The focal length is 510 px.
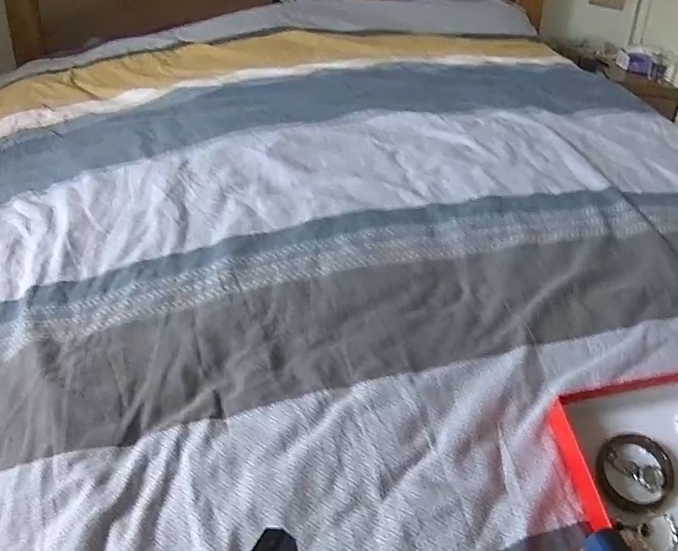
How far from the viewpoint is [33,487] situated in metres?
0.377

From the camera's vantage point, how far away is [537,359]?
0.456 metres

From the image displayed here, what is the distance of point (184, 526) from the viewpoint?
13.72 inches

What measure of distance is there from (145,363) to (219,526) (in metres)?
0.200

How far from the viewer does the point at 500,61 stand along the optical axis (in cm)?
122.4

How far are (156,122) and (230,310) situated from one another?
664 millimetres

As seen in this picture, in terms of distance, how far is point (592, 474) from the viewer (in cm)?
35.6

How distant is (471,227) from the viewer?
24.47 inches

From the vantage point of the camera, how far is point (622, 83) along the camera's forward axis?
157.8 cm

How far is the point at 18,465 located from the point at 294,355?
0.297m

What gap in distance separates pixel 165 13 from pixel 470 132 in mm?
1227

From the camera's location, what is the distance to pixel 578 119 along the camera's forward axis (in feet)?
3.040

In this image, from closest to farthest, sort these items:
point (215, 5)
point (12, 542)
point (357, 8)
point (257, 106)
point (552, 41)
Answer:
point (12, 542) → point (257, 106) → point (357, 8) → point (215, 5) → point (552, 41)

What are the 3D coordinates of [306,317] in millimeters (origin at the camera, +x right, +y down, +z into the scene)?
(-33, 42, 514)

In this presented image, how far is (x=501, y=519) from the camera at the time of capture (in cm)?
33.4

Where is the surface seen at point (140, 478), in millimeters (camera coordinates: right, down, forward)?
(-175, 158, 385)

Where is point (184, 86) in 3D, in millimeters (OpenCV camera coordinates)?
(-385, -473, 1155)

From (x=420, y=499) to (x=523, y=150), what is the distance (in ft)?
2.048

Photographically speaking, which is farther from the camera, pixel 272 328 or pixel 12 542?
pixel 272 328

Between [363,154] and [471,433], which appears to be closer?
[471,433]

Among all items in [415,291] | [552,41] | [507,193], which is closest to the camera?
[415,291]

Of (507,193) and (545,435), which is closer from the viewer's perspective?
(545,435)

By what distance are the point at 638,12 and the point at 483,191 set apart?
5.970 feet
